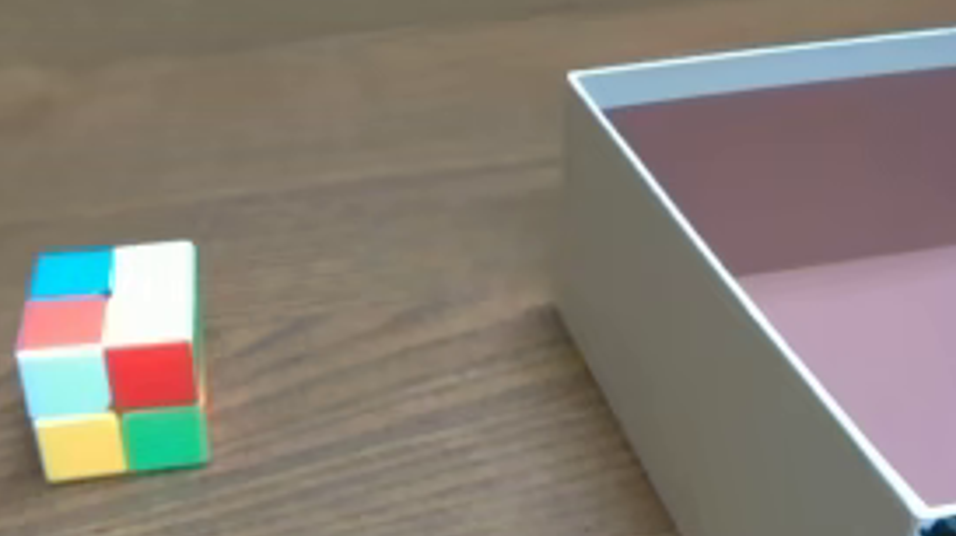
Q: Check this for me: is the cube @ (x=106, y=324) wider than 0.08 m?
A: nope
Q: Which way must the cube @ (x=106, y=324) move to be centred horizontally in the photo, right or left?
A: right
